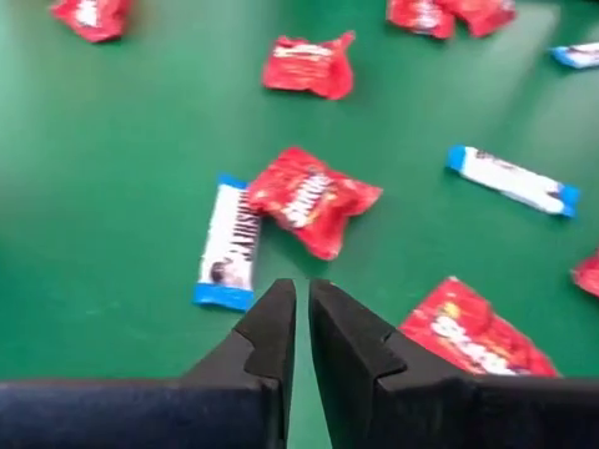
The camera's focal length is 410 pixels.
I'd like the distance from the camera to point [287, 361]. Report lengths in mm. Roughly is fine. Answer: Around 65 millimetres
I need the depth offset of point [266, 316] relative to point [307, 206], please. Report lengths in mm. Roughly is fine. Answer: Around -177 millimetres
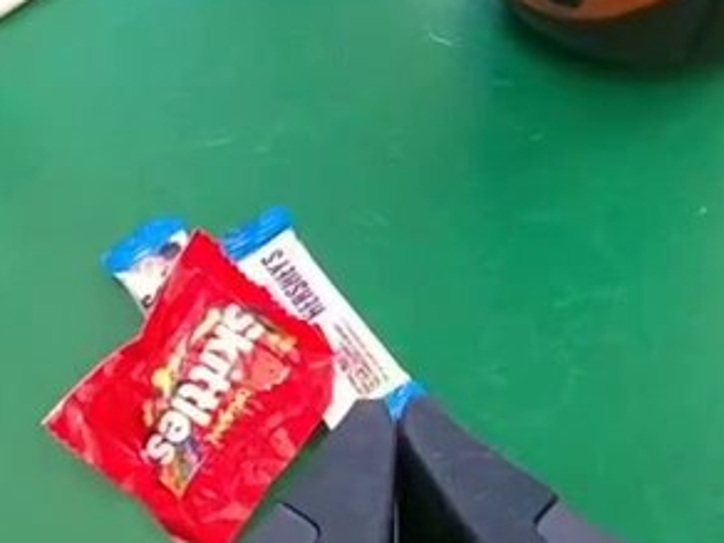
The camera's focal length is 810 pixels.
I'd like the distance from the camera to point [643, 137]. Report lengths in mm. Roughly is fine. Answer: Around 314 millimetres
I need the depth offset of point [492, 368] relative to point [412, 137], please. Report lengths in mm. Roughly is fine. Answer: Around -51 millimetres
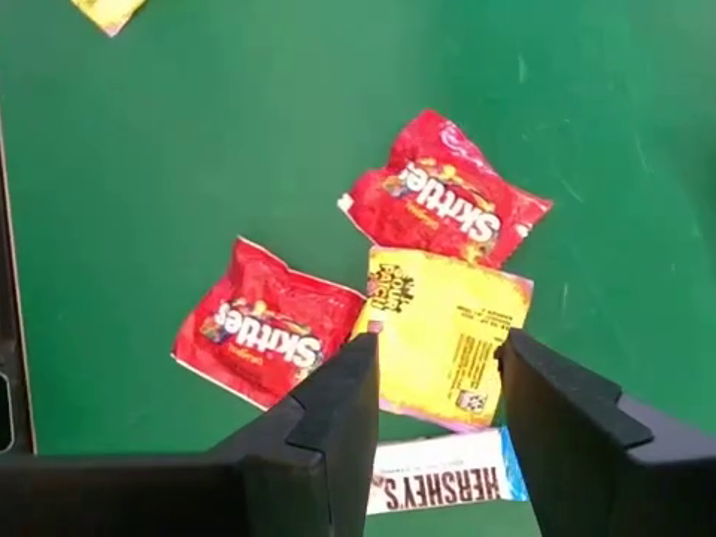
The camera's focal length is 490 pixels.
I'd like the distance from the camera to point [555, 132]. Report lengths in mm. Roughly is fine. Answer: Around 233 millimetres
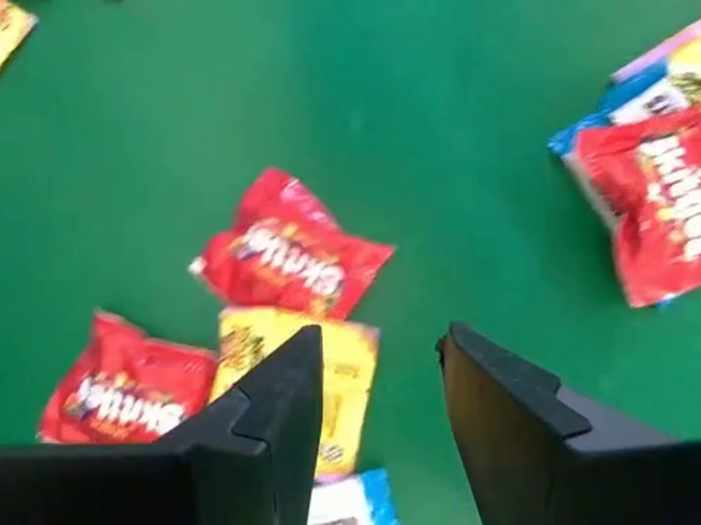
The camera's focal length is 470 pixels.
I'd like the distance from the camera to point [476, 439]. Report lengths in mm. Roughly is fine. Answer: Around 84 millimetres
